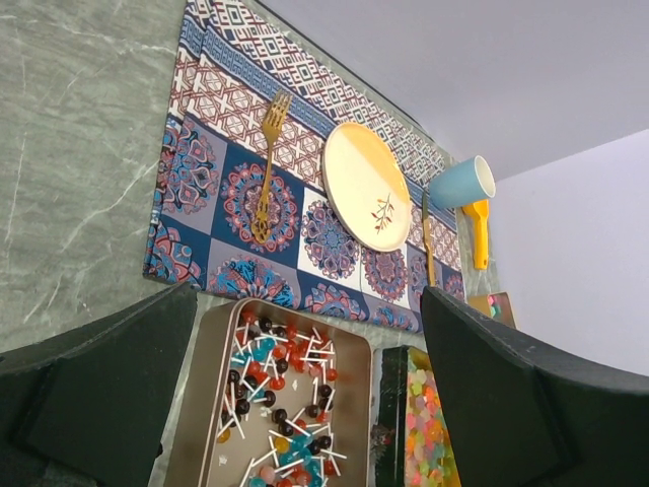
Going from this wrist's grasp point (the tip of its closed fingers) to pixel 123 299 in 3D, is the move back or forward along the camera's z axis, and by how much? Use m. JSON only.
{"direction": "forward", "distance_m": 0.177}

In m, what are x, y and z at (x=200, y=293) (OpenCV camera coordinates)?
(-0.117, 0.045, 0.379)

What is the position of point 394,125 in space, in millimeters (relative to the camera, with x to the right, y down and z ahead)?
(135, -228, 748)

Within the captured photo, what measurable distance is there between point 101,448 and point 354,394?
385 millimetres

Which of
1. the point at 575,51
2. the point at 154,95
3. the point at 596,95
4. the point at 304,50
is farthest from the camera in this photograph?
the point at 596,95

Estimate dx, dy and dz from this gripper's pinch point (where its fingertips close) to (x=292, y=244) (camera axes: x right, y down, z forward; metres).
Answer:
(-0.031, -0.020, 0.329)

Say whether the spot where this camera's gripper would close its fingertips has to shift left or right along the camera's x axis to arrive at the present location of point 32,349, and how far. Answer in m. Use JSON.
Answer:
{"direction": "left", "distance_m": 0.057}

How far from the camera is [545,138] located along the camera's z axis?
86.8 cm

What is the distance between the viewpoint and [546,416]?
0.065m

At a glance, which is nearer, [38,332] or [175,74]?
[38,332]

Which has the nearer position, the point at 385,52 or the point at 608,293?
the point at 385,52

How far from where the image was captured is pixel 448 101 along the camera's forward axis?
2.560 feet

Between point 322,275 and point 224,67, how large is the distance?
27.7 cm

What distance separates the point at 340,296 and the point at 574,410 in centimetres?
44.9

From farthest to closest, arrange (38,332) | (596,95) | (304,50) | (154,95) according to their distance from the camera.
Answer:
(596,95)
(304,50)
(154,95)
(38,332)

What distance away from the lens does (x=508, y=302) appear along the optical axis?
0.819 m

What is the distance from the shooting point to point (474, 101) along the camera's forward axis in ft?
2.543

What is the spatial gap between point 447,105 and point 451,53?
0.133m

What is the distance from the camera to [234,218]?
1.398 feet

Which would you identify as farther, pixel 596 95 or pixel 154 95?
pixel 596 95

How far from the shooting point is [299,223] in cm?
49.6

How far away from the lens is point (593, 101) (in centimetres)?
76.0

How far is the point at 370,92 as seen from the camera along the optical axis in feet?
2.341

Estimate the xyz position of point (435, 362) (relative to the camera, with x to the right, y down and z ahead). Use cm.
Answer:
(3.7, 3.8, 13.0)

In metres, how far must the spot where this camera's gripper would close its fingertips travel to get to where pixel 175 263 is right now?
0.245

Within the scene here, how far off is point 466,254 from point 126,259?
692 mm

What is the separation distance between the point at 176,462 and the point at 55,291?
0.162m
